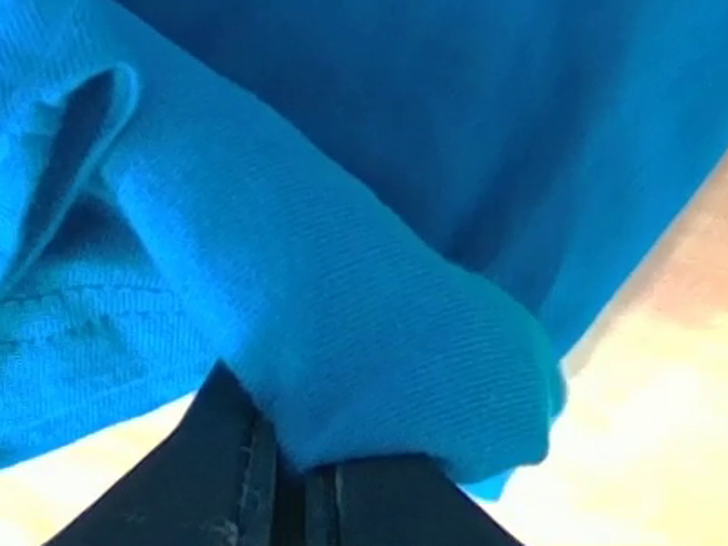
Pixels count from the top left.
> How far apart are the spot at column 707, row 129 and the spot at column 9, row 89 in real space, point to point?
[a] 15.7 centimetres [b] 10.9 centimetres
[b]
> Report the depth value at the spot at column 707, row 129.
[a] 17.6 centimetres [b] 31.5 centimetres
[a]
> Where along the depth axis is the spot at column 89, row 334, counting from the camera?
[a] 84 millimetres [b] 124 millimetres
[b]
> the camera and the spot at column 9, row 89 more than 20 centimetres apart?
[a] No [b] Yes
[a]
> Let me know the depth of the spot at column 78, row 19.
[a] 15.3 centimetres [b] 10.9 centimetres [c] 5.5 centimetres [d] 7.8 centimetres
[b]
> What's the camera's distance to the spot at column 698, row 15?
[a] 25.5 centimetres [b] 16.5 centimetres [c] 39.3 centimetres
[b]
